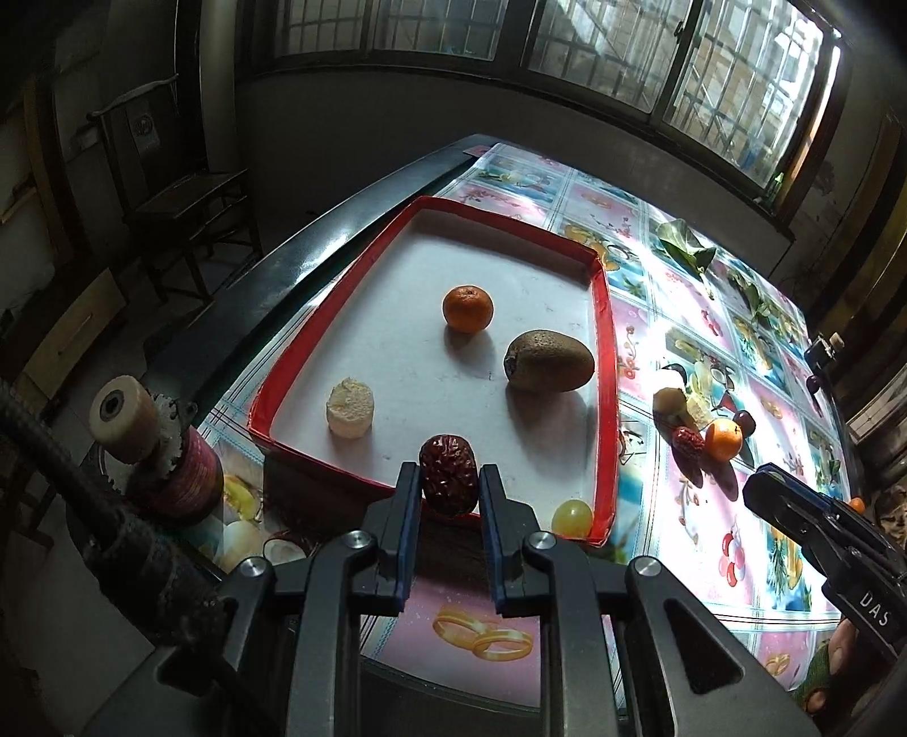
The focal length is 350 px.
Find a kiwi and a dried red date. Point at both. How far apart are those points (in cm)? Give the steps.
Kiwi: pixel (549, 360), depth ≈ 20.3 cm
Dried red date: pixel (448, 474), depth ≈ 11.3 cm
Difference across the image ≈ 7.4 cm
Depth difference = 20.3 − 11.3 = 9.0 cm
Distance = √(difference across the image² + depth difference²) = √(7.4² + 9.0²) = 11.7 cm
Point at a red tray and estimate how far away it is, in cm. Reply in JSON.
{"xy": [605, 363], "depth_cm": 23.8}
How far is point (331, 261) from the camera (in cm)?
28.4
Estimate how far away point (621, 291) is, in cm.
33.8
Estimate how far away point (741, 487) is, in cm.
21.8
